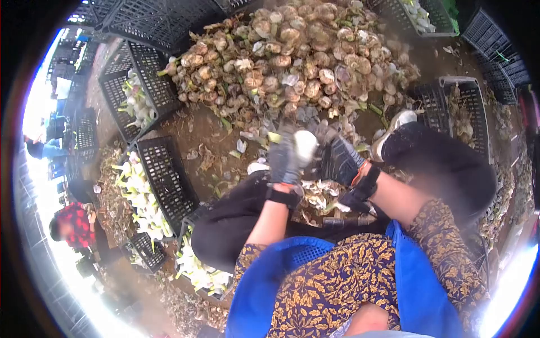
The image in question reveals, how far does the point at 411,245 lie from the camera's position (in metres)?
0.193

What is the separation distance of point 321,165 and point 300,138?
86 mm

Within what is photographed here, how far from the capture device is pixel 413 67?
40.9 centimetres

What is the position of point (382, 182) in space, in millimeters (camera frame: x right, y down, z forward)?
(181, 14, 277)

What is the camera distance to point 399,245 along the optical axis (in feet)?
0.626

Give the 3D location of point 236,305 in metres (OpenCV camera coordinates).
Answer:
(-0.063, 0.181, 0.182)

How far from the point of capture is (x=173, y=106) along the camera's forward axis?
1.917 ft

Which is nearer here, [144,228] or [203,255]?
[203,255]

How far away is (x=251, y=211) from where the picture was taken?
1.213 feet

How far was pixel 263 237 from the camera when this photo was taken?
0.305m

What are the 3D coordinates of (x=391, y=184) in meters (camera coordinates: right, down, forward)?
(0.197, 0.017, 0.269)

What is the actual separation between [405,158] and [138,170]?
3.188 ft

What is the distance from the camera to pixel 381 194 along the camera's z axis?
280 mm

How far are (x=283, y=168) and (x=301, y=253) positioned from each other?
0.176 m

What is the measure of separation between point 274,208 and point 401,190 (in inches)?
9.47

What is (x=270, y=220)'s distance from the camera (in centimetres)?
31.3

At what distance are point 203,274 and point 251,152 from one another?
22.34 inches

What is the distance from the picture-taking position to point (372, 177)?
0.286m

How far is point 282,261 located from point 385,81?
635 millimetres
